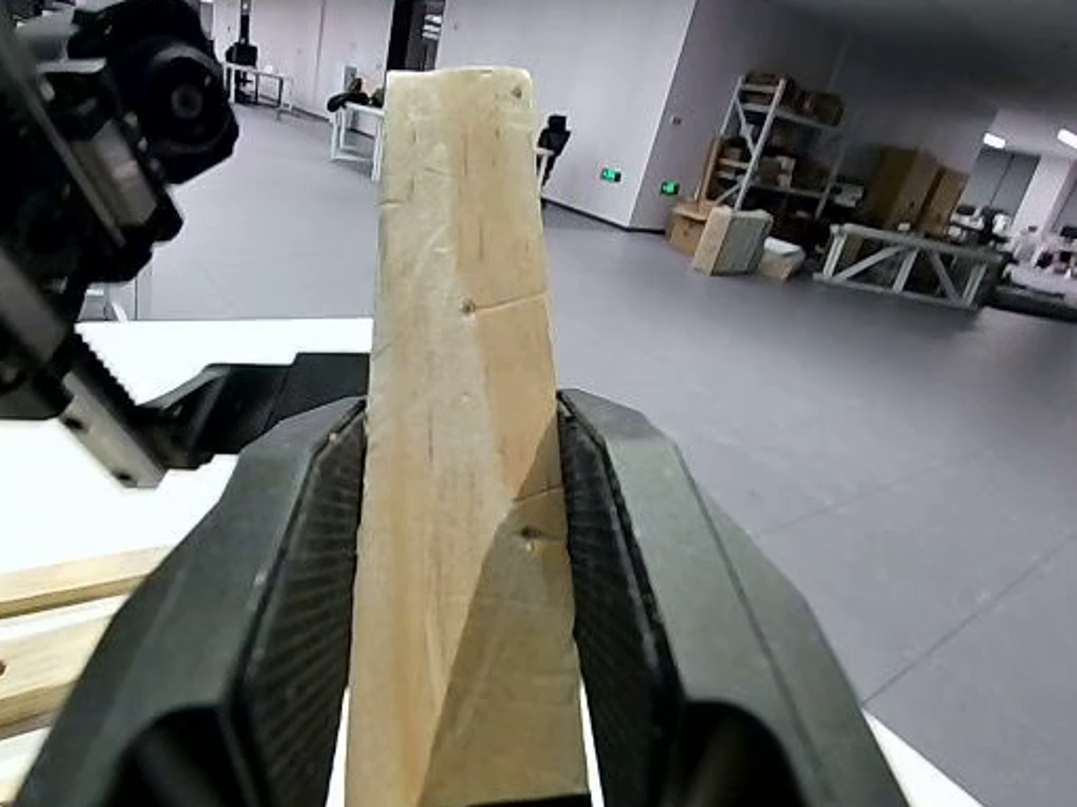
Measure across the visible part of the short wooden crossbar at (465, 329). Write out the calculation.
True span ≈ 12.0 cm
Edges: (465, 68), (465, 805)
Span in the image = 805 - 68 = 737 px
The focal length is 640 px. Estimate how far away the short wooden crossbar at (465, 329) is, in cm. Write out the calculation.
Distance = focal length * true span / span in the image = 640 * 12.0 / 737 = 10.4 cm
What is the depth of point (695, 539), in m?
0.065
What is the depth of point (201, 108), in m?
0.165
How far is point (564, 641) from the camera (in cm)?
8.6
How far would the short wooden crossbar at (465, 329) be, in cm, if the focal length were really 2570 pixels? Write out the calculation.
Distance = focal length * true span / span in the image = 2570 * 12.0 / 737 = 41.8 cm
